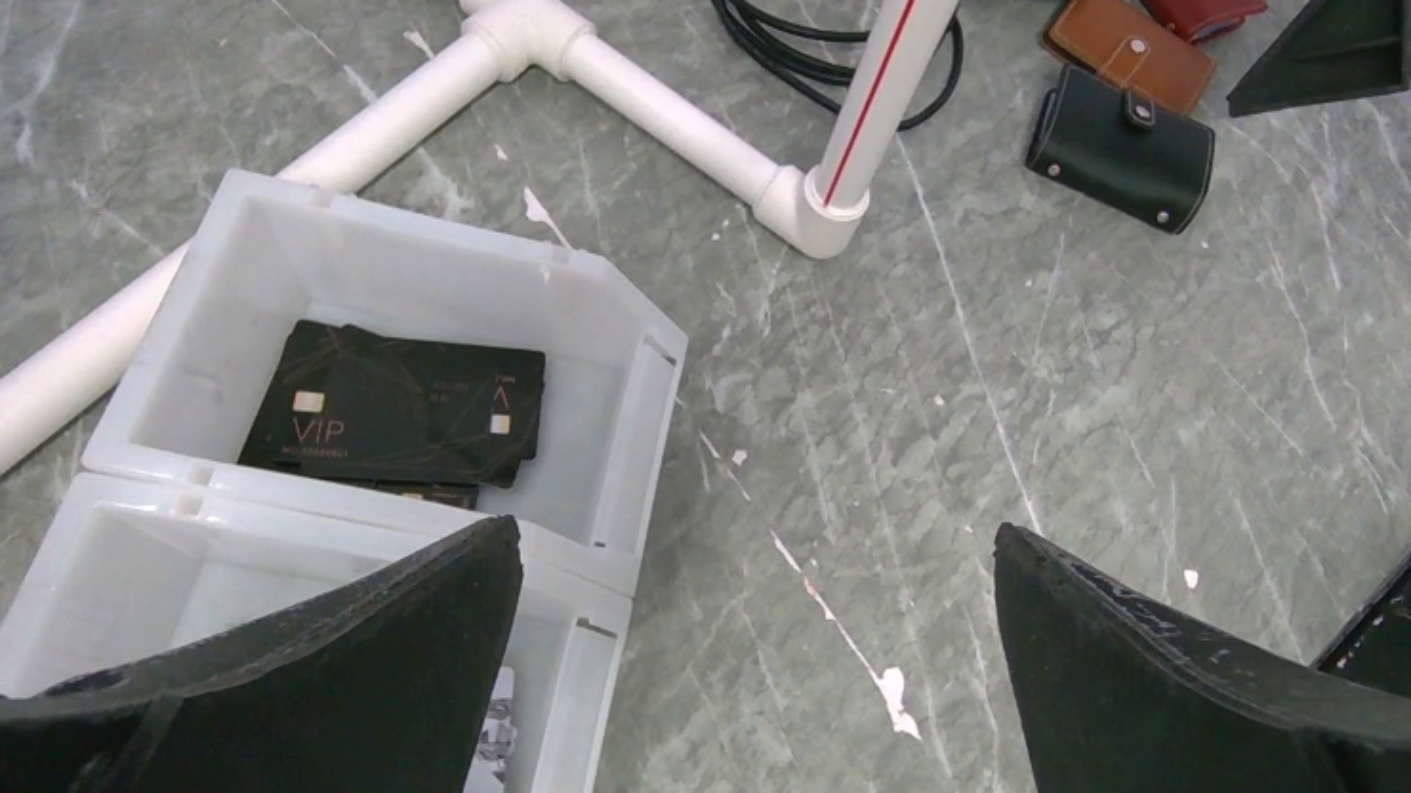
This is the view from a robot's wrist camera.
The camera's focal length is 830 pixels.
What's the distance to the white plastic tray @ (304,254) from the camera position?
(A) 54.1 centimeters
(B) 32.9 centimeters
(B)
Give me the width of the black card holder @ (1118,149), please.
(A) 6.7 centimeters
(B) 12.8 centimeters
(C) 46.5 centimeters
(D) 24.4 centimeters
(A)
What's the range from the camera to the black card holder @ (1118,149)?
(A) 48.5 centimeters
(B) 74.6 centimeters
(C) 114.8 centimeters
(A)
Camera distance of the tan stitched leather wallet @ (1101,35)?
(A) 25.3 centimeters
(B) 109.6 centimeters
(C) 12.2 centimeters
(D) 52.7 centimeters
(D)
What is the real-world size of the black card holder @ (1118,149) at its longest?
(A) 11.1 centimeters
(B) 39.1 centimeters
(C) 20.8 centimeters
(A)
